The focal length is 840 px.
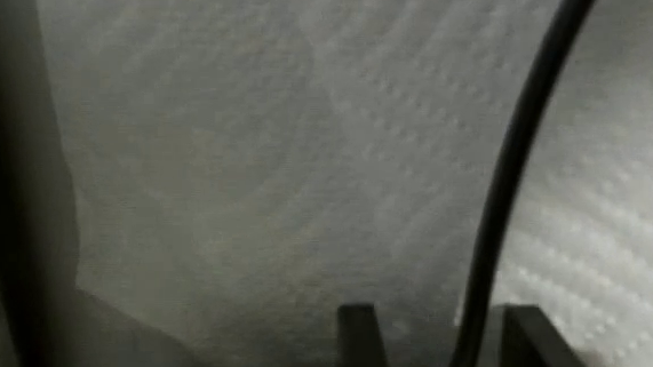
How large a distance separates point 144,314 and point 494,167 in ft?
0.311

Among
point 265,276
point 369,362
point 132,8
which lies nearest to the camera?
point 369,362

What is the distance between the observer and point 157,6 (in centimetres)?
16.2

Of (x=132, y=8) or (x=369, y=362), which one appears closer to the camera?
(x=369, y=362)

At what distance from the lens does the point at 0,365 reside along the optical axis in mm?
194

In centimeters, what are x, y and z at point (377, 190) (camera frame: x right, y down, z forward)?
(1.0, 0.2, 16.7)

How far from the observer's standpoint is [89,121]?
18.1 centimetres

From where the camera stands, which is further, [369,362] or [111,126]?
[111,126]

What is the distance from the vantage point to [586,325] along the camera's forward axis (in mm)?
163

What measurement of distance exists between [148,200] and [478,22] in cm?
8.2

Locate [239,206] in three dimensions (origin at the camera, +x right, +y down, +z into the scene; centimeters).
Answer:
(-1.9, 0.5, 18.0)

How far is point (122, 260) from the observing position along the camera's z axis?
19.7 centimetres

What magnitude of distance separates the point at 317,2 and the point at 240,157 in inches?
1.46

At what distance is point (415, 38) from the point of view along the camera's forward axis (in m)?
0.152

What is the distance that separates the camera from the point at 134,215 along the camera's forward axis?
0.190 metres

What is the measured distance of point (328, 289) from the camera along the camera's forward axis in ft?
0.594

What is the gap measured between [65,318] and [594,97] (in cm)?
13.9

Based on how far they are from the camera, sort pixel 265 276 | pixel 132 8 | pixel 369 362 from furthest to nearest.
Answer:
pixel 265 276, pixel 132 8, pixel 369 362

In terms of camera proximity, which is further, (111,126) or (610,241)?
(111,126)

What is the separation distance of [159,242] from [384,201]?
0.056 m

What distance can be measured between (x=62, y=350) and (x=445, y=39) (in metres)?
0.133

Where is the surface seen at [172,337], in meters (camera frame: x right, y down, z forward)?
(-0.038, 0.038, 0.203)

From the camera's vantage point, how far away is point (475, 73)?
0.152m
